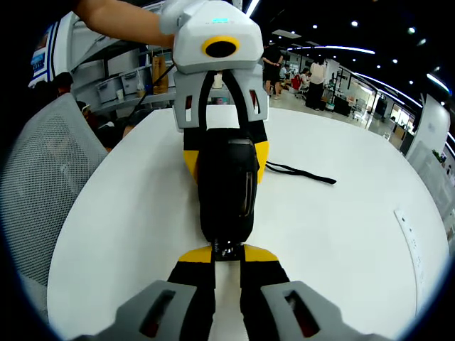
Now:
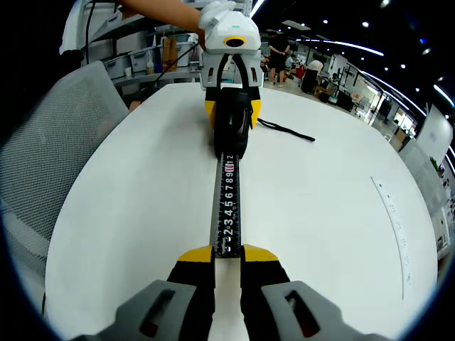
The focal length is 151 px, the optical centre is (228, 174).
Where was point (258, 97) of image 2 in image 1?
[264, 138]
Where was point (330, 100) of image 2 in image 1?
[328, 107]
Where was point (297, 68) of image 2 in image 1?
[292, 79]
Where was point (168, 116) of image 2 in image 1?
[147, 162]
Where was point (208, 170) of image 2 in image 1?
hidden
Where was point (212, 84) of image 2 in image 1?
[193, 123]
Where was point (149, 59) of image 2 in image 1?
[139, 80]
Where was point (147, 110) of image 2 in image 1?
[126, 151]
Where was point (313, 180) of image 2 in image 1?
[338, 247]
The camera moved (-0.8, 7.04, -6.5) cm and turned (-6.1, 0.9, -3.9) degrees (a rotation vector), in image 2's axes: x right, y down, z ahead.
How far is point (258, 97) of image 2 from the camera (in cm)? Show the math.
In image 1: (264, 138)
Lens distortion: too large to triangulate
Depth ≈ 21.6 cm
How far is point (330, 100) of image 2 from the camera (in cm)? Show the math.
In image 1: (328, 107)
Lens distortion: too large to triangulate
Depth ≈ 333.8 cm
